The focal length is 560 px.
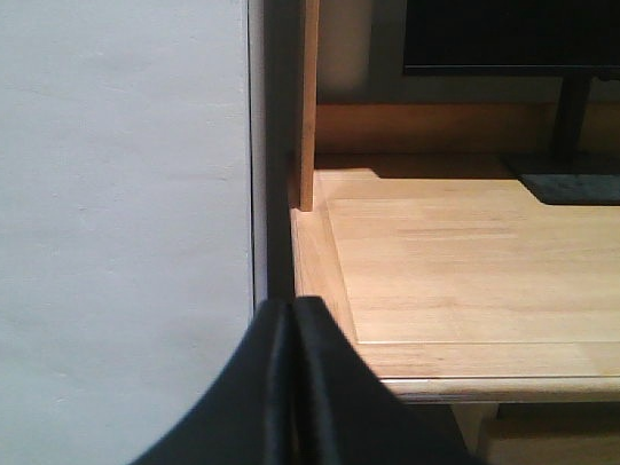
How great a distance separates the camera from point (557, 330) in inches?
19.72

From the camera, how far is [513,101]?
910 millimetres

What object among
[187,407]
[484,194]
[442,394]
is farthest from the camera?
[187,407]

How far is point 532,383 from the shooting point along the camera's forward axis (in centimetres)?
44.5

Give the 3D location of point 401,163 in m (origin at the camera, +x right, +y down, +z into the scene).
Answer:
(0.140, -0.106, 0.869)

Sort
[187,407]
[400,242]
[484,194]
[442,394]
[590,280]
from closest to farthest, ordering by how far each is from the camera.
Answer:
[442,394]
[590,280]
[400,242]
[484,194]
[187,407]

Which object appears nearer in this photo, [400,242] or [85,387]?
[400,242]

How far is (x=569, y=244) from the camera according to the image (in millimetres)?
641

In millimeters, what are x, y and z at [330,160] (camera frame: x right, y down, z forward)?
(32, -110, 871)

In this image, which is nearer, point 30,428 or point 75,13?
point 75,13

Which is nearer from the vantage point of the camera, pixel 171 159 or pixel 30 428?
pixel 171 159

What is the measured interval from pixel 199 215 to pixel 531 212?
40.5 cm

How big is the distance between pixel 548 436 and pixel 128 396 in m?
0.562

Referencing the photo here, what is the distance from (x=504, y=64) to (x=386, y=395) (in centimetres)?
69.9

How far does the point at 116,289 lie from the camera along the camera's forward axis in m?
0.736

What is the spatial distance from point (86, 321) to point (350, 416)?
74.9 centimetres

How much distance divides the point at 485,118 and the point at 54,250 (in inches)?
25.55

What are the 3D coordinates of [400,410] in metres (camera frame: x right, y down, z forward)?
(0.012, 0.024, 0.080)

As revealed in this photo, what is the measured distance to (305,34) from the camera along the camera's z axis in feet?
1.982

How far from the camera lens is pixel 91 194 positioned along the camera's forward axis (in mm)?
674

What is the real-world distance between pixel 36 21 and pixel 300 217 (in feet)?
1.192

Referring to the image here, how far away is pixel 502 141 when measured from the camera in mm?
906

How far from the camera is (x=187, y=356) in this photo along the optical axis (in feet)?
2.594
